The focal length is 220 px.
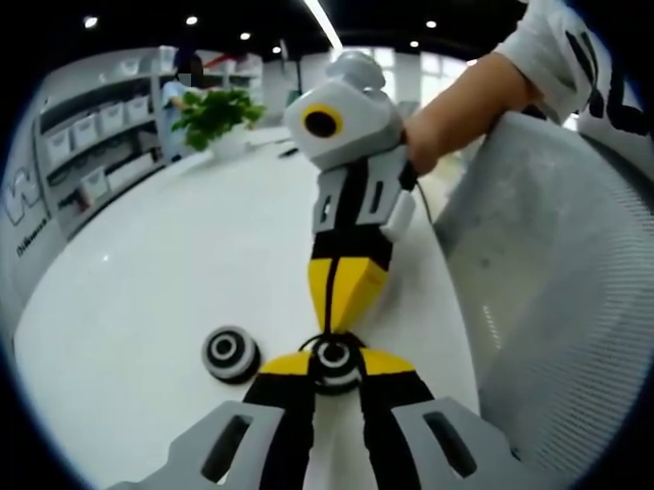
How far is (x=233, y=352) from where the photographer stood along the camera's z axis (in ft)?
0.40

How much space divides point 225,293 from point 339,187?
0.473 ft

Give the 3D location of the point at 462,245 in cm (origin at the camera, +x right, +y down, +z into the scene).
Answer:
(15.7, -0.7, 22.8)

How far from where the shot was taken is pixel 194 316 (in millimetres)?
166

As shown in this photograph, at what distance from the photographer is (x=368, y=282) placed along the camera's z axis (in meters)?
0.12

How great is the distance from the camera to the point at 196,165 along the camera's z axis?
730 mm

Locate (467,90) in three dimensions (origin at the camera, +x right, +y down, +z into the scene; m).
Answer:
(0.156, -0.185, 0.160)

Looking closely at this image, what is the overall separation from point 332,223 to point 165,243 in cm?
29.0

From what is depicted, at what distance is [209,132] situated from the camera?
583 mm

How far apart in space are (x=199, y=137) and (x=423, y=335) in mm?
828

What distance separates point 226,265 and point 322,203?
0.13 metres

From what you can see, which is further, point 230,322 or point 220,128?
point 220,128

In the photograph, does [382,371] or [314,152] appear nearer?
[382,371]

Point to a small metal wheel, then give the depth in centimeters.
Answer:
(334,356), 12.2 centimeters

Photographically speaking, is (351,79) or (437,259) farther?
(437,259)

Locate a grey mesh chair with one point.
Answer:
(551,306)

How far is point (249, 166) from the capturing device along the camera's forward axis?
1.838 feet

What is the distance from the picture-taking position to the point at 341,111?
0.12 metres

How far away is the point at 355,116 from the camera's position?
12.1cm
